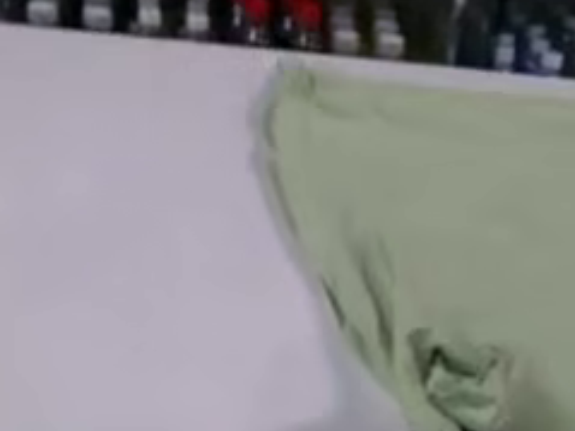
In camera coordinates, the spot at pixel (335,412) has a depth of 24.2 cm.
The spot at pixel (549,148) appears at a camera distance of 40.3 cm.
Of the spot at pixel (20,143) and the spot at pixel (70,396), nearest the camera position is the spot at pixel (70,396).
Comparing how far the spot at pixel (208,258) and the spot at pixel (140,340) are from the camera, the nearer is the spot at pixel (140,340).
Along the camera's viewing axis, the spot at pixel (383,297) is 28.7 cm out.
